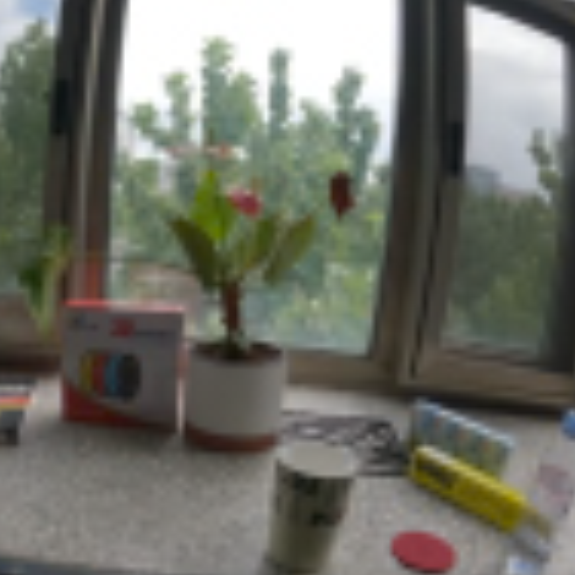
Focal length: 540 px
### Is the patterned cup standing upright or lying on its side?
The cup is standing upright.

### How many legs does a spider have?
A spider has eight legs.

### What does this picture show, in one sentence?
It shows a slightly blurry view of a windowsill or counter with a flowering plant and assorted small items, with trees outside the window.

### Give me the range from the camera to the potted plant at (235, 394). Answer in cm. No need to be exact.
81

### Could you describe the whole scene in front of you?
I see a speckled grey surface by a window, with green trees and a bright, cloudy sky outside. On it are a plant in a white pot, a red and white box with a colourful picture, a patterned cup and some dark cables. Towards the right there is also a yellow box, a pale blue patterned item and a flat red disc.

